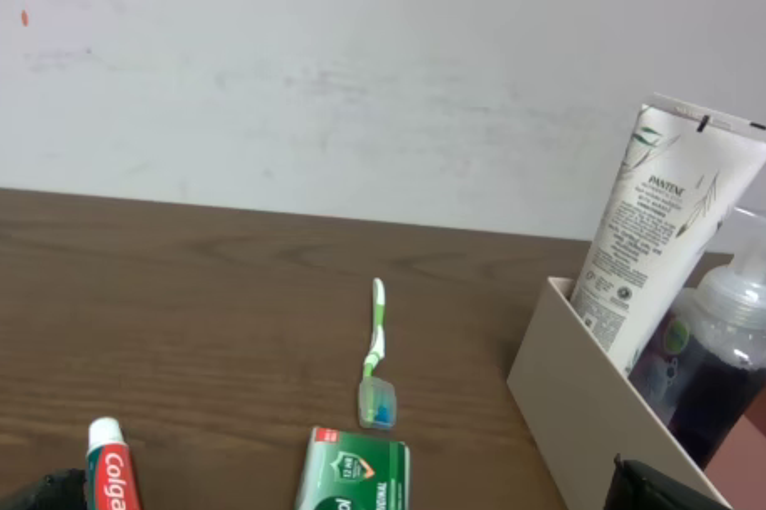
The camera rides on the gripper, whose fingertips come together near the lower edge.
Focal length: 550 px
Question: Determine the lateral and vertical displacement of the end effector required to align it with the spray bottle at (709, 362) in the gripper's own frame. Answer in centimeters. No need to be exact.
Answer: Move the gripper 21 centimetres right and 9 centimetres down.

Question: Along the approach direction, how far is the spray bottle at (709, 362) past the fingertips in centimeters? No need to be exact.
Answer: 18 centimetres or so.

